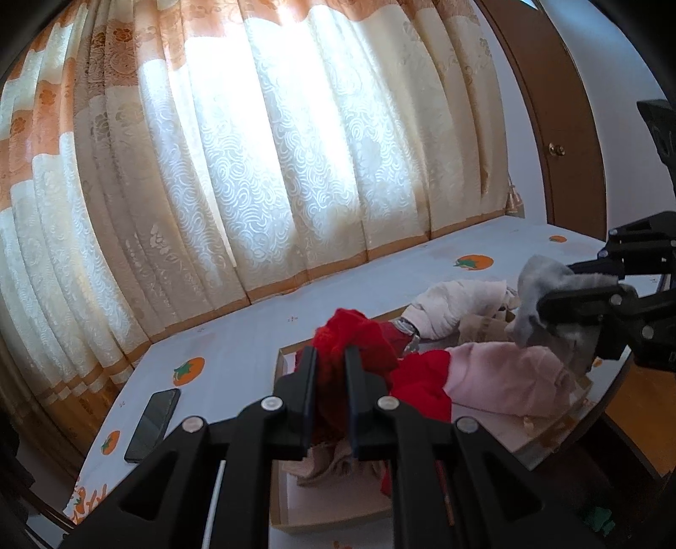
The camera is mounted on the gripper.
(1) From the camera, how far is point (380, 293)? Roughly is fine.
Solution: 48 cm
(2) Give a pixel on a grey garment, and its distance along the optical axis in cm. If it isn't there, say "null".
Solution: (537, 283), 11 cm
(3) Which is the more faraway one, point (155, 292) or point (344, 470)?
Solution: point (155, 292)
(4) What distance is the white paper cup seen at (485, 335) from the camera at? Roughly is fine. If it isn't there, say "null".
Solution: null
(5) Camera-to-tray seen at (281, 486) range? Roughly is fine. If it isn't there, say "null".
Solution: 18 cm
